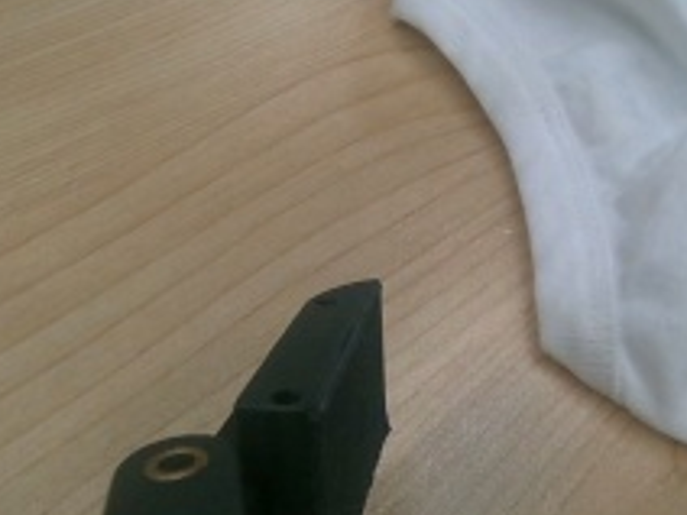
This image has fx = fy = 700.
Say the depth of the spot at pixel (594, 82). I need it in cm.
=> About 16.7 cm.
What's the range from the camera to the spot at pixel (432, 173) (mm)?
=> About 170 mm.
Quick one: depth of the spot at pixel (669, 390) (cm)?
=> About 12.8 cm.
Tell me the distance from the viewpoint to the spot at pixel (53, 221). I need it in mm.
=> About 169 mm.
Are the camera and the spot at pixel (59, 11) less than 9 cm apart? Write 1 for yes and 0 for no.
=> 0
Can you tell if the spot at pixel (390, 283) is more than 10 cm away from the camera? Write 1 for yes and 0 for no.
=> 1
